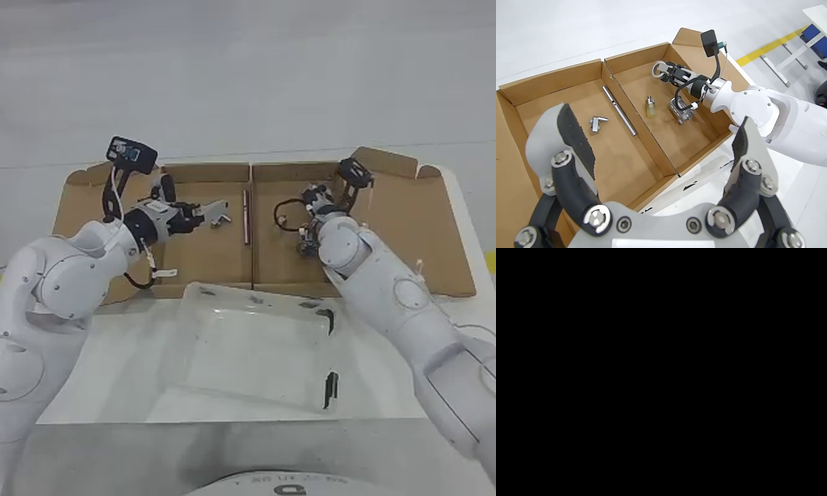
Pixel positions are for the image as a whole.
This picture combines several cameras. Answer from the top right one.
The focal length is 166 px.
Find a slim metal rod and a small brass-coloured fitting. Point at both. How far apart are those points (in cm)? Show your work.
Slim metal rod: pixel (619, 111), depth ≈ 40.6 cm
Small brass-coloured fitting: pixel (650, 107), depth ≈ 42.8 cm
Offset in the image plane ≈ 7.6 cm
Depth offset = 42.8 − 40.6 = 2.2 cm
Distance = √(offset in the image plane² + depth offset²) = √(7.6² + 2.2²) = 7.9 cm
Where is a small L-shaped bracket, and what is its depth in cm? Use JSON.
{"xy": [597, 123], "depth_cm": 36.3}
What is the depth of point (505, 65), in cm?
103.5
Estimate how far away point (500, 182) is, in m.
0.24
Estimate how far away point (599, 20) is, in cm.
146.5
